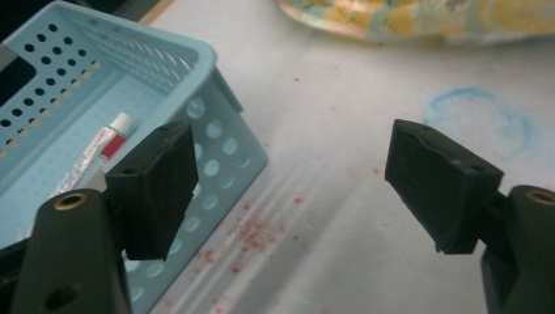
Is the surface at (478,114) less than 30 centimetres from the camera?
Yes.
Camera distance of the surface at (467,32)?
Roughly 16.6 centimetres from the viewpoint.
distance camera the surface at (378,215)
Maybe 14.0 centimetres.
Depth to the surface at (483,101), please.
That's 14.9 centimetres.
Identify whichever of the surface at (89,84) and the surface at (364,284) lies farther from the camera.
The surface at (89,84) is more distant.
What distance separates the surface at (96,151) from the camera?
Close to 22.7 centimetres.
